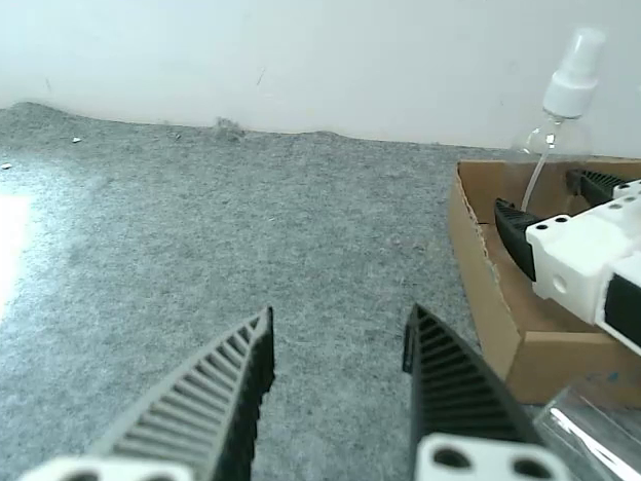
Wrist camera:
[request] Using depth, how far is the point at x=306, y=215 from the point at x=399, y=426? In centimetres, please.
[reply] 22.2 centimeters
[request] What's the distance from my viewpoint to the point at x=306, y=215? In centimetres, please.
[reply] 44.7 centimeters
[request] How far into the scene is the point at x=535, y=21, counting from the camera? In centimetres, please.
[reply] 46.9 centimeters
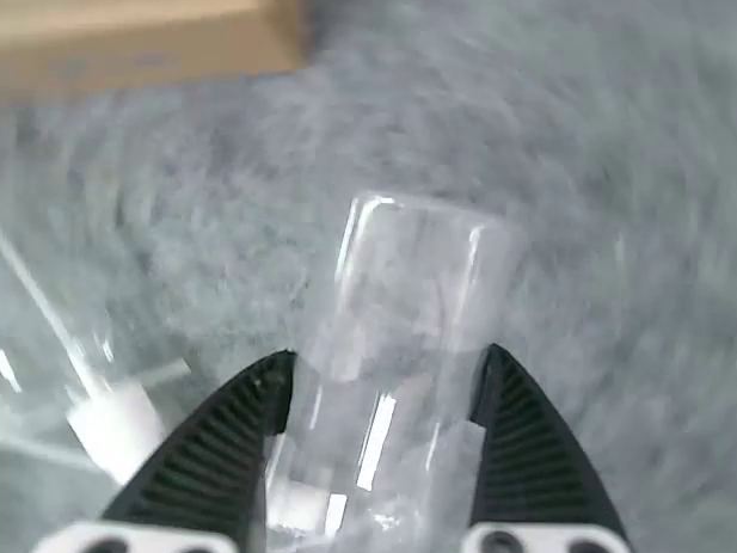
[request] Using depth, how far is the point at x=449, y=180 from the point at x=37, y=518? In centimetres, please.
[reply] 19.8 centimeters
[request] What's the distance from my viewpoint to the point at x=584, y=210? In centimetres, please.
[reply] 17.6 centimeters
[request] How far into the scene is the point at x=449, y=180, counting from the camera? In centimetres, please.
[reply] 17.9 centimeters
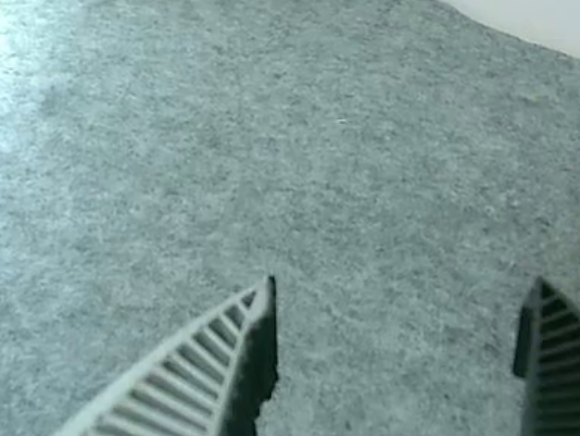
[request] Using depth, how far is the point at x=568, y=142 from the point at x=433, y=114? In centimetres, please.
[reply] 7.8 centimeters
[request] What's the distance from my viewpoint to the point at x=133, y=112? In centimetres, please.
[reply] 34.1 centimeters
[request] How far into the scene is the point at x=292, y=236, counting from the camera? In centimetres, please.
[reply] 29.8 centimeters
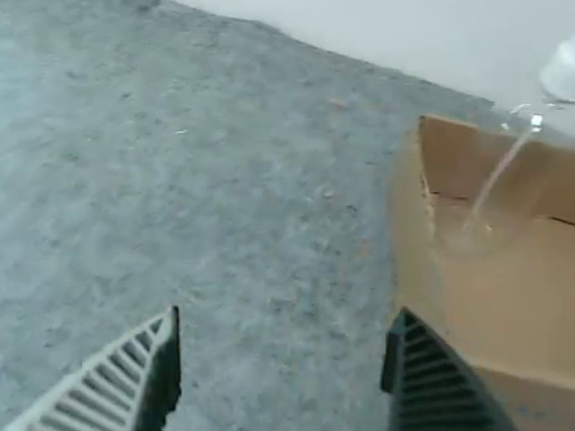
[request] Using depth, how far is the point at x=144, y=36 from the point at x=156, y=261? In centimetres, please.
[reply] 24.1 centimeters
[request] What's the distance from my viewpoint to the point at x=144, y=36? In centimetres, please.
[reply] 49.5 centimeters
[request] How far into the scene is the point at x=99, y=368, counting from the camera? In centimetres, please.
[reply] 10.2 centimeters
